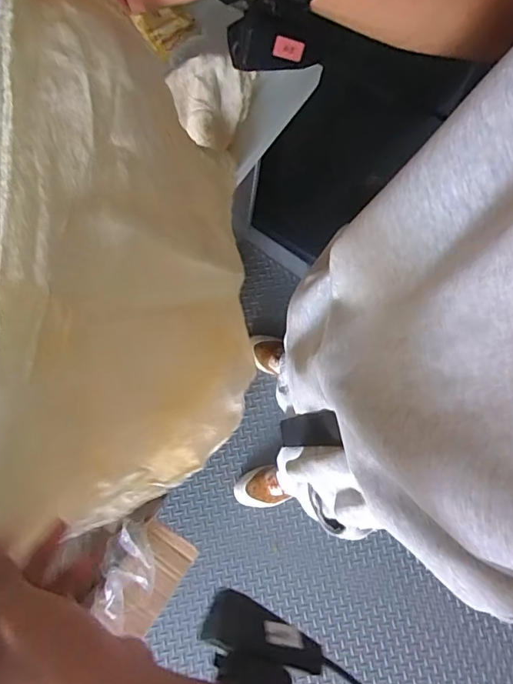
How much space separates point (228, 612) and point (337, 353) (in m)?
0.204

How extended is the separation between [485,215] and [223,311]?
0.944 feet

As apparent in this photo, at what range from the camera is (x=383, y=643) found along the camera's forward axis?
53.5cm

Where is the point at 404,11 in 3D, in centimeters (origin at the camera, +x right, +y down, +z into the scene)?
(10.3, -23.2, 33.8)

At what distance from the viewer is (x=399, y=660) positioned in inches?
20.90

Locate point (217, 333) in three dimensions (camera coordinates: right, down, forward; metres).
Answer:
(-0.042, -0.009, 0.500)

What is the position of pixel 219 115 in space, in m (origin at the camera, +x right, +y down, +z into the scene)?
(-0.054, -0.325, 0.686)

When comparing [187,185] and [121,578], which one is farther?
[121,578]

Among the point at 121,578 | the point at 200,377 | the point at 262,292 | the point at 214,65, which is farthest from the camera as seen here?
the point at 262,292

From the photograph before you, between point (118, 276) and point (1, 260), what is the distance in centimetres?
10.7

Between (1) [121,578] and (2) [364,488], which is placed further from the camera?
(1) [121,578]

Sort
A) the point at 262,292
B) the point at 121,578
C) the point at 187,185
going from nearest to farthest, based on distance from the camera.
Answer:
the point at 187,185 → the point at 121,578 → the point at 262,292

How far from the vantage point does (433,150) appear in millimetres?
289

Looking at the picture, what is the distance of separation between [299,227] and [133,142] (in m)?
1.194

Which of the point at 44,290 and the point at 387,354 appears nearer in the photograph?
the point at 44,290

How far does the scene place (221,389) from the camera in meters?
0.504

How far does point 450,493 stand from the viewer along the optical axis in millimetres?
252

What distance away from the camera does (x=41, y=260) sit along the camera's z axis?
0.280 m

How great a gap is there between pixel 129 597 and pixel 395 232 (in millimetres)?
1005

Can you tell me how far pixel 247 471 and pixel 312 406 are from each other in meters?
0.895

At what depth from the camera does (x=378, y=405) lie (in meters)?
0.334

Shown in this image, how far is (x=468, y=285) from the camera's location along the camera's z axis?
10.10 inches

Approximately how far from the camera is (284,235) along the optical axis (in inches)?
57.91
